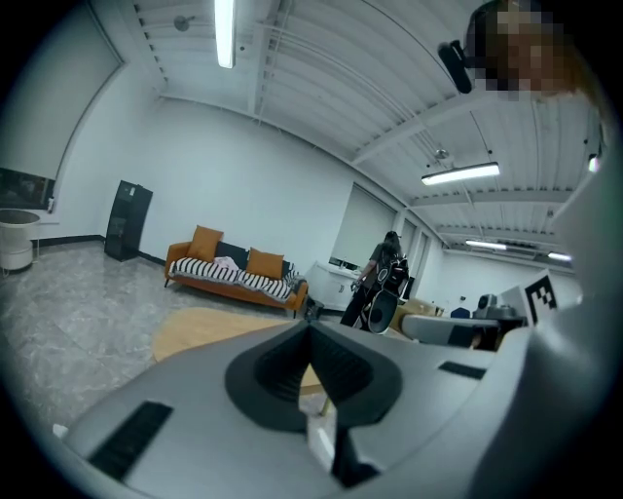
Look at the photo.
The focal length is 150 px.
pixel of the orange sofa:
column 234, row 273
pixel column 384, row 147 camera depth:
176 cm
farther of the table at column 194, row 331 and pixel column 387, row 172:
pixel column 387, row 172
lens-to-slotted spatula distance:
no slotted spatula in this image
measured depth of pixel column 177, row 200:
166 cm
